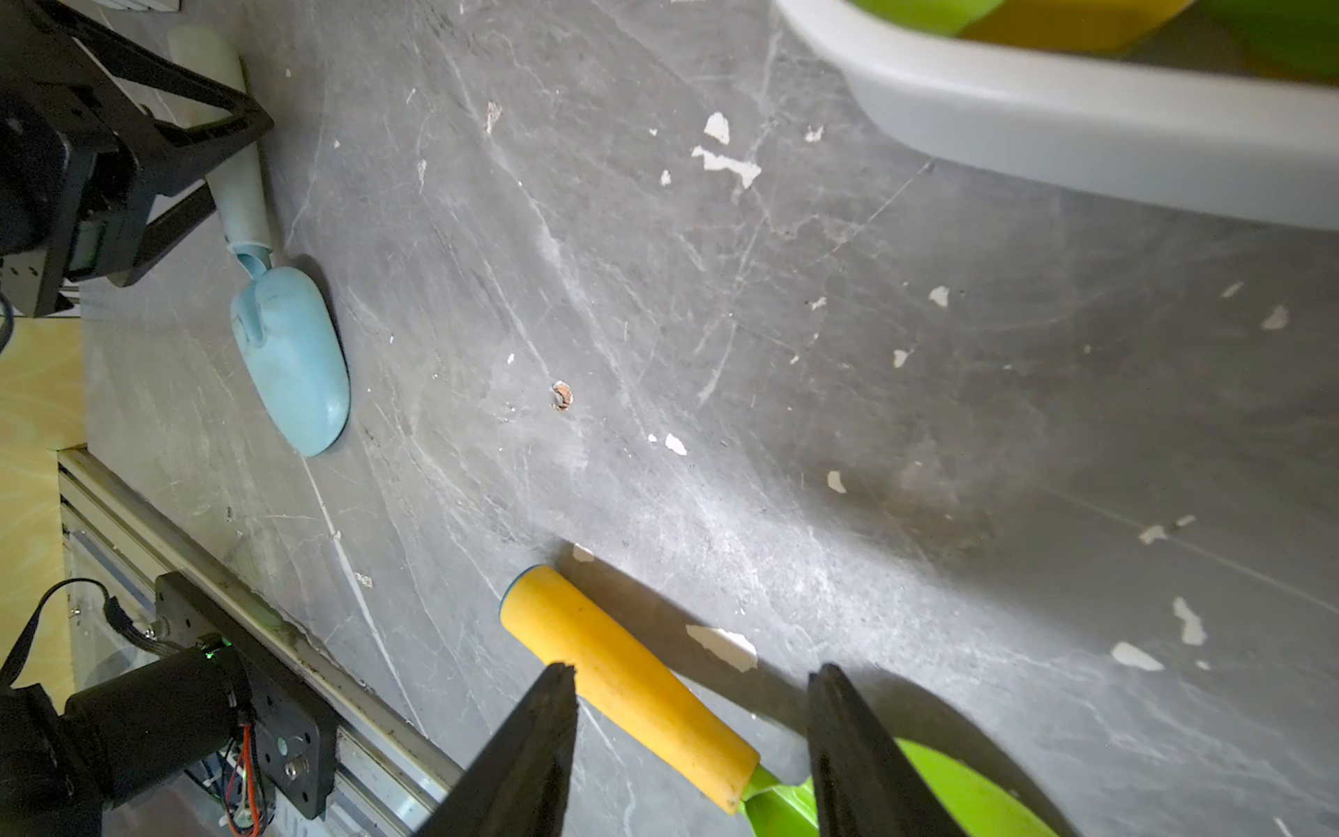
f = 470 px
| depth to the yellow handle at pixel column 555, row 620 (cm) | 16.5 |
| the yellow handle at pixel column 555, row 620 tip-to-tip length (cm) | 9.7 |
